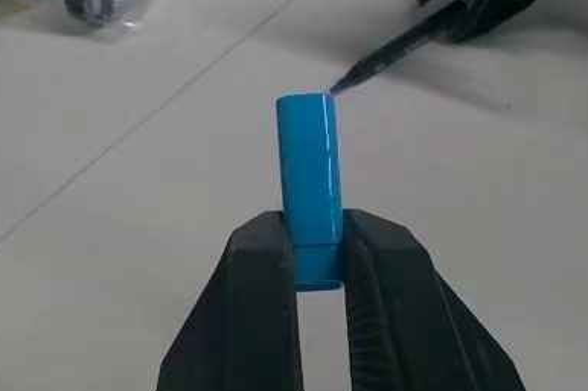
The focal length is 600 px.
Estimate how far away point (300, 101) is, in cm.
10.6
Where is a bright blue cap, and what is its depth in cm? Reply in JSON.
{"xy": [306, 114], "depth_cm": 10.5}
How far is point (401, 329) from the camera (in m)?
0.067
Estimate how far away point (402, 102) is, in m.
0.312
